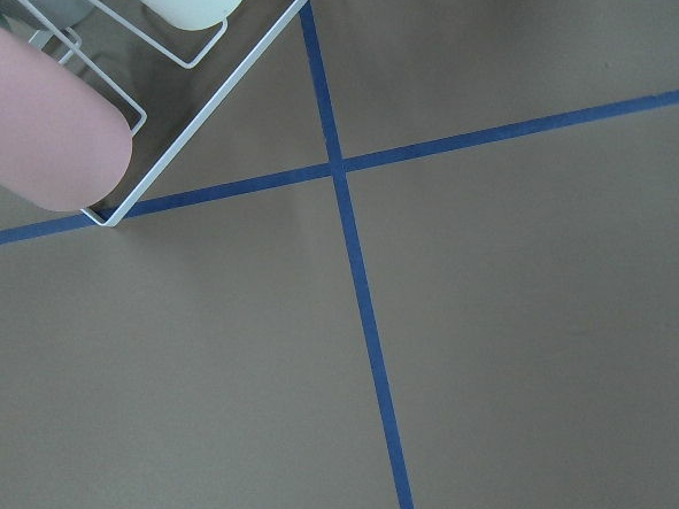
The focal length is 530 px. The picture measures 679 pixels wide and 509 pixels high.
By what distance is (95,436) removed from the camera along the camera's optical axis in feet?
1.29

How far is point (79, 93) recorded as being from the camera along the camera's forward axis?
11.55 inches

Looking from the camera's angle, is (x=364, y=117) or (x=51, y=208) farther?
(x=364, y=117)

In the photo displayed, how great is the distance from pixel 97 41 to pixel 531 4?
0.32 m

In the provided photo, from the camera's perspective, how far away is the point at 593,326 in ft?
1.24

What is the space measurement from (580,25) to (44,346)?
1.491ft

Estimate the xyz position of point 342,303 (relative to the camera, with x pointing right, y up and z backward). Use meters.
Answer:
(0.003, -0.036, -0.387)

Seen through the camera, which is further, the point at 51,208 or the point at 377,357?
the point at 377,357

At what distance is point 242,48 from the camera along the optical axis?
0.39 metres

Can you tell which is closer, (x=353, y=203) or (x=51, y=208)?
(x=51, y=208)

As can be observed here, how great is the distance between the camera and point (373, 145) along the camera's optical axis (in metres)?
0.39

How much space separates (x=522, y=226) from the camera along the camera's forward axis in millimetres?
381

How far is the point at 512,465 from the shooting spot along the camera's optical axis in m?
0.38

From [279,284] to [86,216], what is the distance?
0.15 meters

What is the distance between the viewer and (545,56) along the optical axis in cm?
38.0

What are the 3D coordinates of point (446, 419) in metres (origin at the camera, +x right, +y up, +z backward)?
(0.076, -0.118, -0.383)

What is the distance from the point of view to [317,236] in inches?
15.26

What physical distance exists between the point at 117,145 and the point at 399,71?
0.652 ft

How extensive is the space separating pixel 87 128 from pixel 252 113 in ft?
0.41

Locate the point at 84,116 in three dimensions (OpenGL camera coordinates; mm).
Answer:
(-140, 76, -295)

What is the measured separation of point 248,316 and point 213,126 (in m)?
0.14
